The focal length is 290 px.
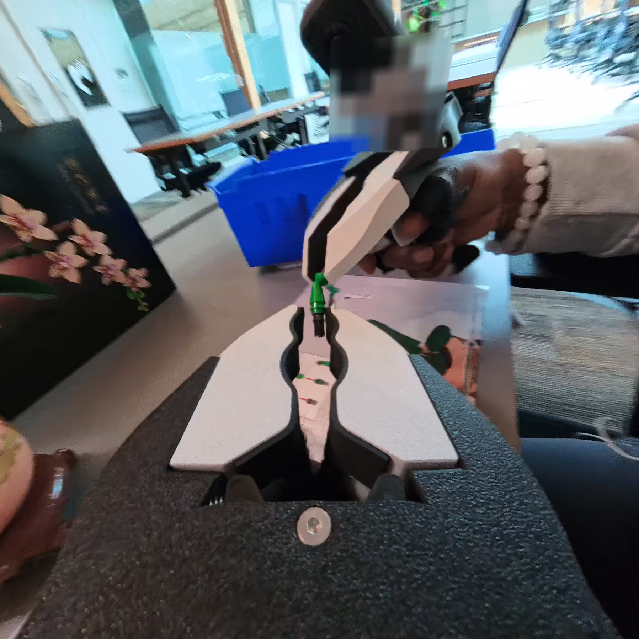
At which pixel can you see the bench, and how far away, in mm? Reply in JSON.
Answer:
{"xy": [202, 311], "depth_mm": 326}

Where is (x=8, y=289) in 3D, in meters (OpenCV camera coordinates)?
(-0.254, -0.024, 0.230)

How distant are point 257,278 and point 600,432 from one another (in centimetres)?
46.6

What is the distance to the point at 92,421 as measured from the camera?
0.733 feet

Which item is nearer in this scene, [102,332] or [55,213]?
[55,213]

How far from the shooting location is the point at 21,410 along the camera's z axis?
24.5cm

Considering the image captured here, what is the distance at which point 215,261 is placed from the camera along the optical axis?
1.419ft

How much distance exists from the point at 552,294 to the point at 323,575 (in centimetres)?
158.1

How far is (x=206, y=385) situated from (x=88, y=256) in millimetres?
287

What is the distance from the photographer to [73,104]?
3795 mm

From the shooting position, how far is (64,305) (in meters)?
0.27

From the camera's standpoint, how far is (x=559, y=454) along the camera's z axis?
265mm

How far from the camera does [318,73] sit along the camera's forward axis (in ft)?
16.64

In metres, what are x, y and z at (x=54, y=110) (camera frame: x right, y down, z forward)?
(-3.359, -2.640, 3.651)

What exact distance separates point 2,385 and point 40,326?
54mm

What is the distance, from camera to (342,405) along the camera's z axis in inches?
3.02

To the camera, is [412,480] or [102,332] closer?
[412,480]

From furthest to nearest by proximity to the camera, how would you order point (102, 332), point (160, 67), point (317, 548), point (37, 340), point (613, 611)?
point (160, 67) > point (102, 332) > point (37, 340) > point (613, 611) > point (317, 548)
